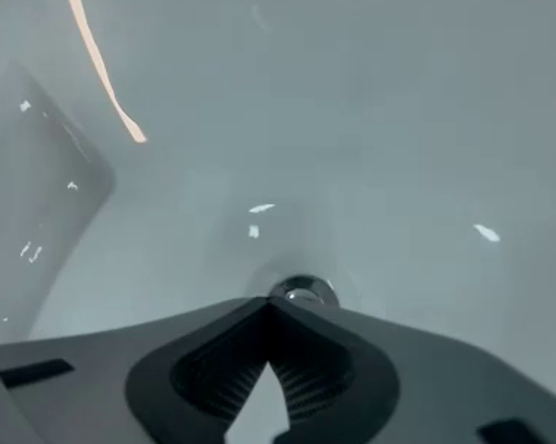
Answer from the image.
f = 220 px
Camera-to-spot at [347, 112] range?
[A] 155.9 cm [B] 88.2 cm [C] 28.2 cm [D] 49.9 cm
C

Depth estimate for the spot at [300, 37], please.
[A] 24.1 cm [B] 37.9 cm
A

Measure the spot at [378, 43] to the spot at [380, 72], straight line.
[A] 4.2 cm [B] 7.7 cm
A

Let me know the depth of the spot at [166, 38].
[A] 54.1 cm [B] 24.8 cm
B

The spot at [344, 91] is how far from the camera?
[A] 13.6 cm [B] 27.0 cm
B

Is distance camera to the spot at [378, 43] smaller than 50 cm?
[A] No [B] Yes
B

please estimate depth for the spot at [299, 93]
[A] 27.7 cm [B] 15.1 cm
A

